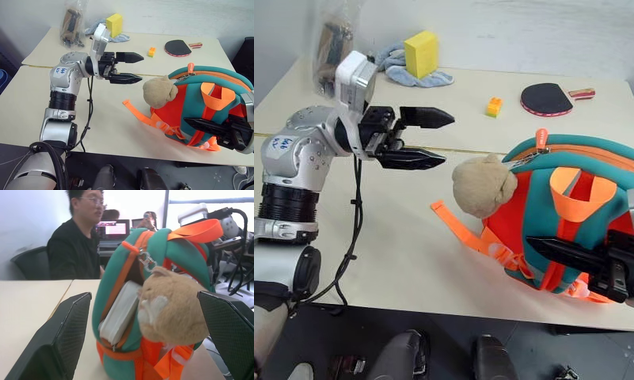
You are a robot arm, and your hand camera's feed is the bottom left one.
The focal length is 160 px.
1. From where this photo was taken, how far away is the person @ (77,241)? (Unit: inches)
33.7 in.
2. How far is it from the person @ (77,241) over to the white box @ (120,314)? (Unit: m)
0.758 m.
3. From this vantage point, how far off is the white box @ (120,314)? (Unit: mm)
200 mm.
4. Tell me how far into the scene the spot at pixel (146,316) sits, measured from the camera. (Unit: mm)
128 mm.
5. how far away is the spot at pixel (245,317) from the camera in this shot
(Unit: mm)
65 mm.
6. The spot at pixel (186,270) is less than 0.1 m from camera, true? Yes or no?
No.
